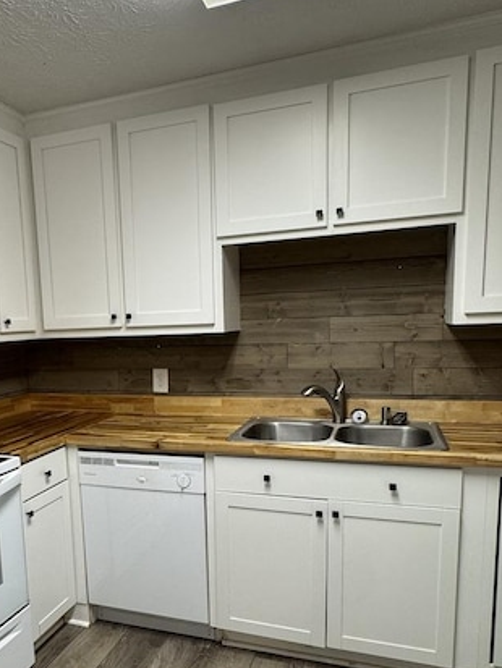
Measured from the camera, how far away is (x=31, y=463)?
6.87 ft

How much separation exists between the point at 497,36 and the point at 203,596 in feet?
7.90

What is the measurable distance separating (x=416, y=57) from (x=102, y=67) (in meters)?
1.22

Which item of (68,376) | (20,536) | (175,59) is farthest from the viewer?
(68,376)

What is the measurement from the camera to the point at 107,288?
264 centimetres

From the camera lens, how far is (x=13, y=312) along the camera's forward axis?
2.52 meters

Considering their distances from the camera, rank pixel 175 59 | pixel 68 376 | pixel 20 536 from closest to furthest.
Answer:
pixel 20 536 → pixel 175 59 → pixel 68 376

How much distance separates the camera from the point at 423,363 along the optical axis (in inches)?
103

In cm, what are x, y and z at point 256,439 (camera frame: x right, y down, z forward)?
(1, 51, 261)

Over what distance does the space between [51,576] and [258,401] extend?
1257 mm

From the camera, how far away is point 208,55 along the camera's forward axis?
94.4 inches

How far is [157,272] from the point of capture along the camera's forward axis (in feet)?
8.47

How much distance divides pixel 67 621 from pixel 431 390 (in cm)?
197

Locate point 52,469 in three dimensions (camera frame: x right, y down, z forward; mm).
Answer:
(-856, 589, 2226)

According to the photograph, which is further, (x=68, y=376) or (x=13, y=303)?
(x=68, y=376)

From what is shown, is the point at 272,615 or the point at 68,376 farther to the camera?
the point at 68,376

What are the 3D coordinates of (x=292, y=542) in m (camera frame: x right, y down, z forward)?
(0.16, 0.84, 2.16)

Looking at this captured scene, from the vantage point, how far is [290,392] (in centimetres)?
272

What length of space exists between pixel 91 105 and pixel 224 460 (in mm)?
1767

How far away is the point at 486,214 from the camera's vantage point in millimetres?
2308

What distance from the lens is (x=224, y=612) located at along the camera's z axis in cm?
222

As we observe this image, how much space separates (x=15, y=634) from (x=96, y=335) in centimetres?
139

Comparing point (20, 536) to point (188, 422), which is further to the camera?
point (188, 422)
